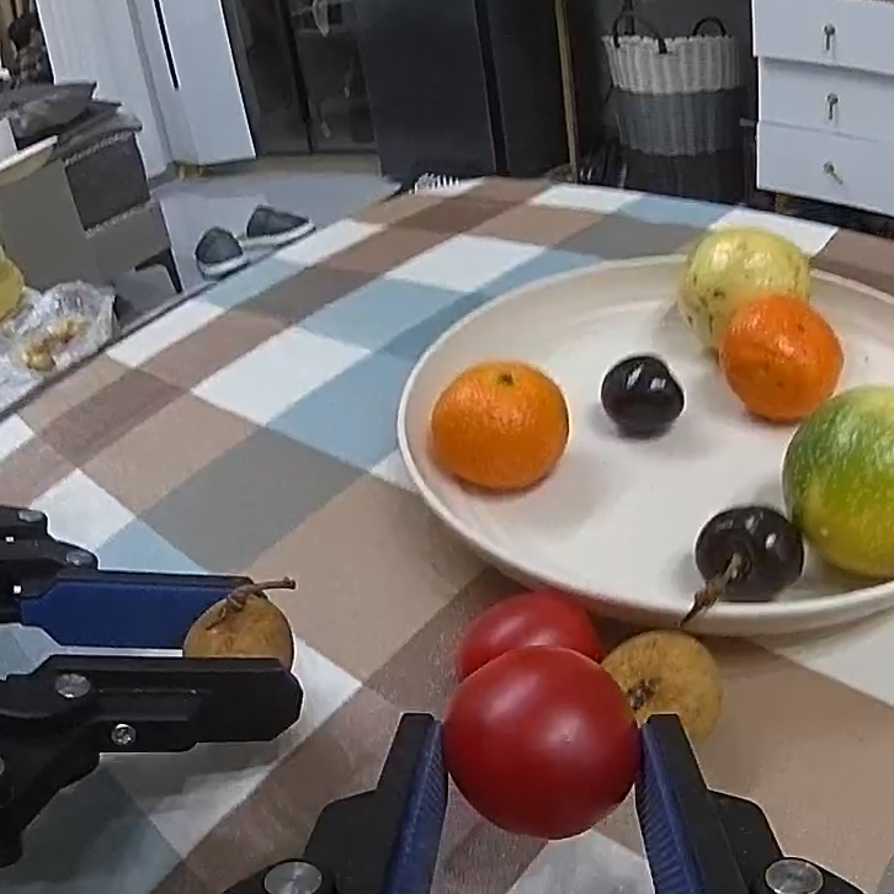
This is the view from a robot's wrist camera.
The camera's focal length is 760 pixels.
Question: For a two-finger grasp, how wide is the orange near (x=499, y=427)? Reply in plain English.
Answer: Best guess: 1.8 in.

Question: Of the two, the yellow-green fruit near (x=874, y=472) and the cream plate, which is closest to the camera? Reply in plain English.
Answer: the yellow-green fruit

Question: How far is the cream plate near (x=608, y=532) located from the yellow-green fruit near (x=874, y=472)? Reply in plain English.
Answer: I get 3.4 in.

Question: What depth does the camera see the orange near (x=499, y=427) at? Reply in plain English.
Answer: Roughly 9.2 in from the viewpoint.

